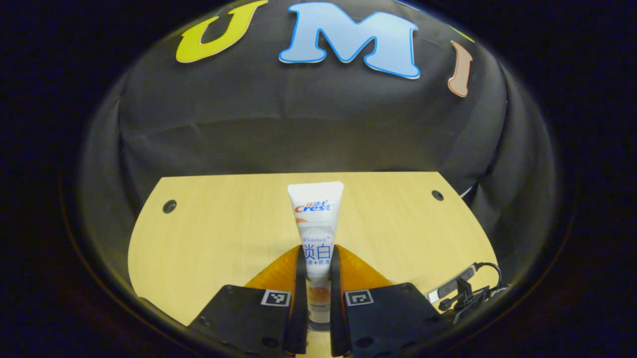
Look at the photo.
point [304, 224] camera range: 3.6 inches.
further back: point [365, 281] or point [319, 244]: Point [319, 244].
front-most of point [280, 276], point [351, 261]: Point [280, 276].
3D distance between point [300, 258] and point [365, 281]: 2.1 inches.
